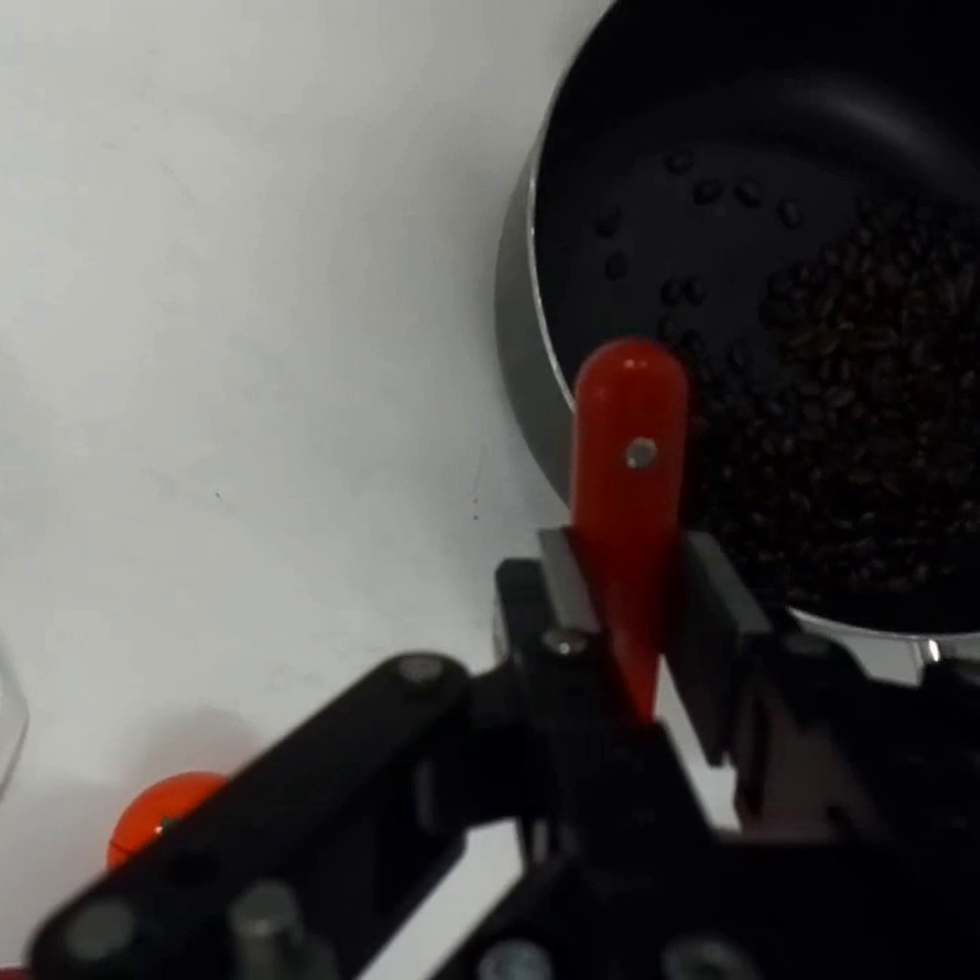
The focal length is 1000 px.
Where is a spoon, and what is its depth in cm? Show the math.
Location: (628, 423)
Edge pixels: (570, 524), (679, 529)
Size in the image = sqrt((679 - 570)^2 + (529 - 524)^2) = 109 px
Actual size: about 1.8 cm
Depth = focal length * actual size / size in the image = 1000 * 1.8 / 109 = 16.5 cm
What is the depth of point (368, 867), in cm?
10.6
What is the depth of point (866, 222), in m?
0.416
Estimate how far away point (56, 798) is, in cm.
36.6
